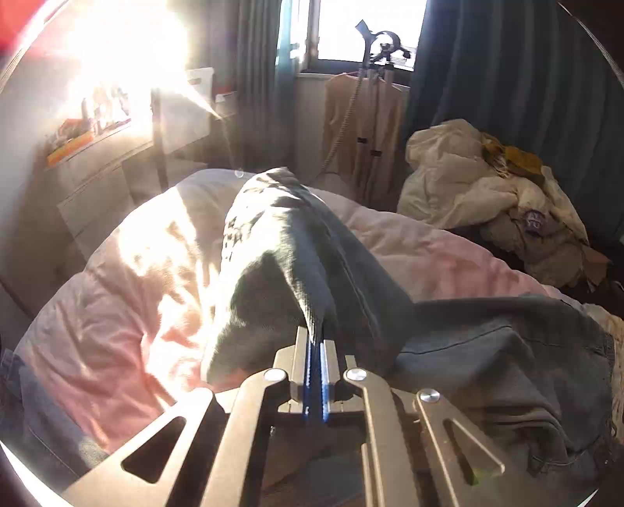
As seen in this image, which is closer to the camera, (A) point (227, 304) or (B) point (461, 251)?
(A) point (227, 304)

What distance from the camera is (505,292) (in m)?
0.227

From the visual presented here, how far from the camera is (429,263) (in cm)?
25.9

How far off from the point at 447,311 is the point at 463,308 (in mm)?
20

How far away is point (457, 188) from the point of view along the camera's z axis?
0.632m

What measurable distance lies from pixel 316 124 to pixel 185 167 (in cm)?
77.1

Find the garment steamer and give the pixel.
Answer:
(374, 51)

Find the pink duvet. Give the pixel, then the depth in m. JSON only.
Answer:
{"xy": [129, 312], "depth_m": 0.197}

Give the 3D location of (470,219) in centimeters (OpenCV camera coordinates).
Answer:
(49.6, -14.2, 61.5)

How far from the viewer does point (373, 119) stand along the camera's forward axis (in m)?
0.883

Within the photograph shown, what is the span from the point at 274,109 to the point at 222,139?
1.226ft

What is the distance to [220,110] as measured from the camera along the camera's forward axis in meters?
1.076

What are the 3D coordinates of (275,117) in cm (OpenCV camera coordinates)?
(-20.7, -85.4, 118.1)

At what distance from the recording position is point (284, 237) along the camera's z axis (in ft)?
0.379

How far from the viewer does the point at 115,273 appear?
0.219 m

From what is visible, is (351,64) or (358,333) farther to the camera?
(351,64)

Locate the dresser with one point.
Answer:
(90, 155)

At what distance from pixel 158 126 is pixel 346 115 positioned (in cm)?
80.6

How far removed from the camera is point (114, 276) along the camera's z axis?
217 mm

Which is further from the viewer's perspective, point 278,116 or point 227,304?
point 278,116
